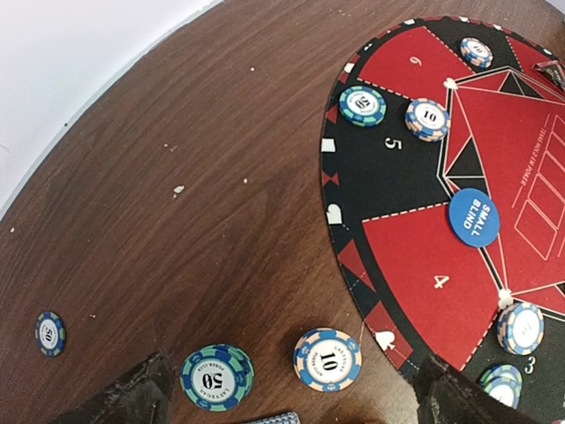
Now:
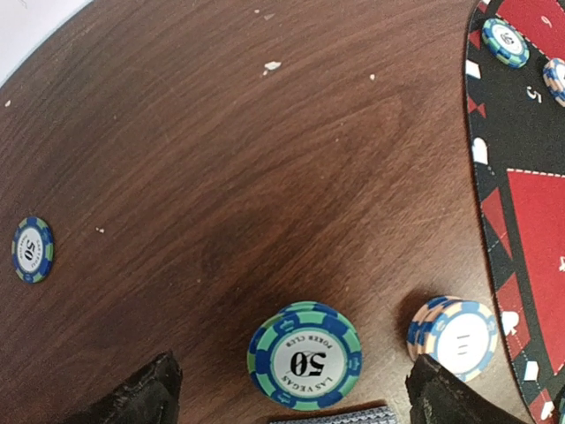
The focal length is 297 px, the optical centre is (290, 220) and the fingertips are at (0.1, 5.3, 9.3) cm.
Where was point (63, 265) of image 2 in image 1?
[72, 342]
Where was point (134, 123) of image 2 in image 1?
[101, 243]
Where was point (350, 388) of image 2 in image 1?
[241, 394]
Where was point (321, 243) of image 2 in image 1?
[222, 306]
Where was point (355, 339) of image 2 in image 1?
[237, 363]
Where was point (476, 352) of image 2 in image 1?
[343, 367]
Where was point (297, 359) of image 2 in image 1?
[206, 378]
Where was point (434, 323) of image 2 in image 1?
[300, 349]
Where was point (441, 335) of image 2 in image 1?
[308, 356]
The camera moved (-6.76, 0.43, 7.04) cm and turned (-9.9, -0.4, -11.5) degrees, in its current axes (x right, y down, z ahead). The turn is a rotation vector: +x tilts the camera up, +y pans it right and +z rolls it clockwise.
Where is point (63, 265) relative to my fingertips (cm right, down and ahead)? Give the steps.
Same point in image 1: (72, 342)
Lens distortion: too large to triangulate
Estimated depth: about 13.3 cm
Right of the camera: about -12.8 cm
Down from the camera: about 2.5 cm
From the fingertips = (right, down, depth) - fingertips = (-12.8, 2.5, 13.3) - (0.1, 5.3, 9.3) = (-12.9, -2.8, 4.0) cm
Between the fingers? no
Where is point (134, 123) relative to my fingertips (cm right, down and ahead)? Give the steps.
Same point in image 1: (101, 243)
Lens distortion: too large to triangulate
Estimated depth: about 14.4 cm
Right of the camera: about -8.7 cm
Down from the camera: about -5.4 cm
From the fingertips = (right, down, depth) - fingertips = (-8.7, -5.4, 14.4) - (0.1, 5.3, 9.3) = (-8.8, -10.7, 5.1) cm
Between the fingers? no
